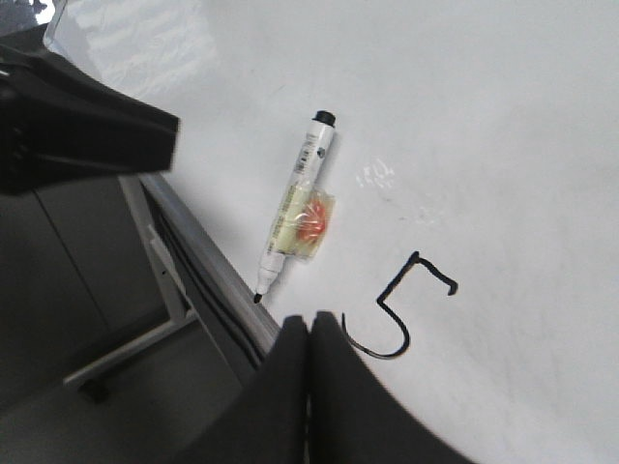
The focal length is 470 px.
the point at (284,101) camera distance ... 36.0 centimetres
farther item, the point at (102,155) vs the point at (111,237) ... the point at (111,237)
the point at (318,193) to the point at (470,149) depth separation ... 5.8 centimetres
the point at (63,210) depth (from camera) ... 95.5 centimetres
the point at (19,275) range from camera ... 102.0 centimetres
